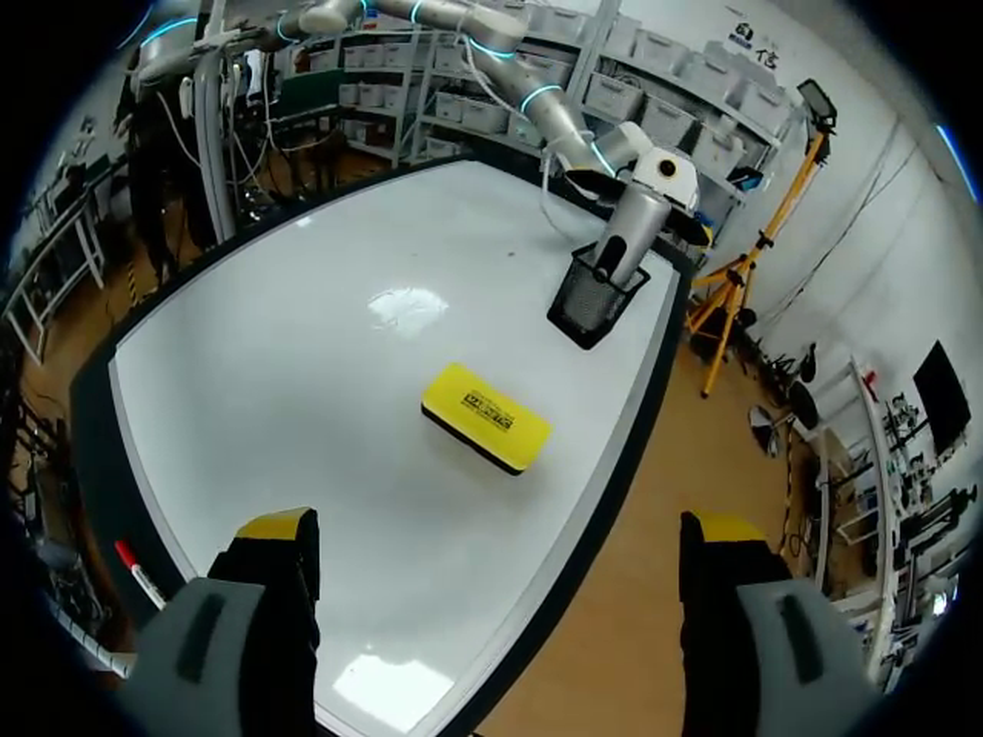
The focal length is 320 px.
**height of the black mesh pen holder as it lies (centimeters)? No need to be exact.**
It stands 8 centimeters high.

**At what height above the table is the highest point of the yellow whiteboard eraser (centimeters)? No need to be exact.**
Its top is 3 centimeters up.

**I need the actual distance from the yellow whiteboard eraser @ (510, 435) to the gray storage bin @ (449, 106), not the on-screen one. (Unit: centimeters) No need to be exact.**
Best guess: 256 centimeters.

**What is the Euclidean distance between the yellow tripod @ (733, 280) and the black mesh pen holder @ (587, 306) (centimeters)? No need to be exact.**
~159 centimeters

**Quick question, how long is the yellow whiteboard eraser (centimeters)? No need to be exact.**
That's around 11 centimeters.

